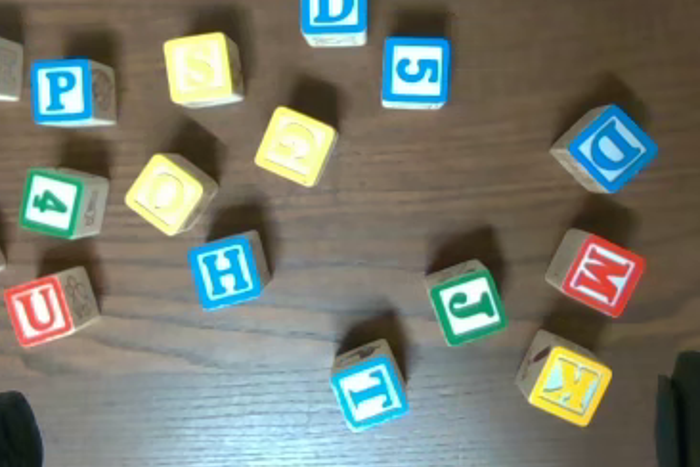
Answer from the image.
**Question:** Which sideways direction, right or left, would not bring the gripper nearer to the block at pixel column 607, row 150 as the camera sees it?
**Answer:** left

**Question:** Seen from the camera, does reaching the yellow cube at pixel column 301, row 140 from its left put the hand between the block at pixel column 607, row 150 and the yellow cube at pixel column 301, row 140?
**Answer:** no

